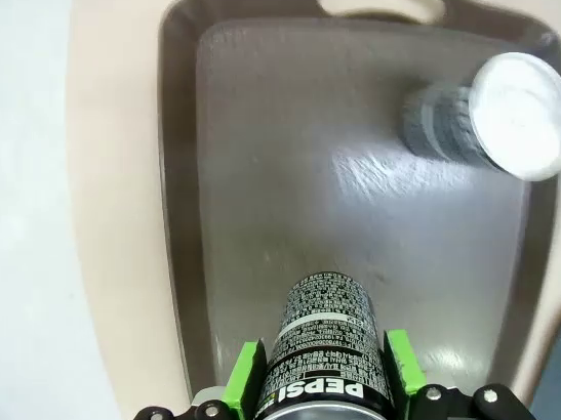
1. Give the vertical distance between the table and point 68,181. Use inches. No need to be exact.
Its height is 0 inches.
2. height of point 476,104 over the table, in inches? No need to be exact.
Its height is 5 inches.
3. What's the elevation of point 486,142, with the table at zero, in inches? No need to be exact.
Its height is 5 inches.
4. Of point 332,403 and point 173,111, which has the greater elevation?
It's point 332,403.
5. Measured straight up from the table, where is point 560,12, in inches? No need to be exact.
It's 0 inches up.
